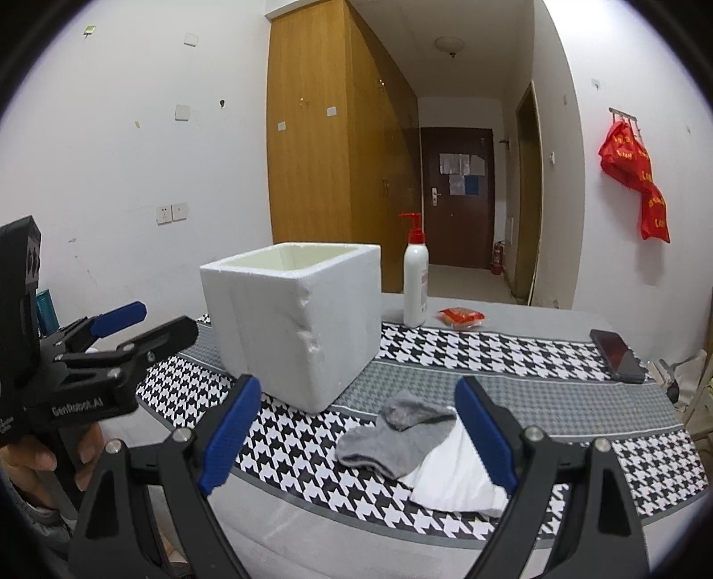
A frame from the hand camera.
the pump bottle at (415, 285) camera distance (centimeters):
45
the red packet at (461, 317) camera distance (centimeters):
46
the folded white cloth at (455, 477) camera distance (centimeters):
19
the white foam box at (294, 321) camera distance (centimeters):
25
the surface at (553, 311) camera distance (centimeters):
50
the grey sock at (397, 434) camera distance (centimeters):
25
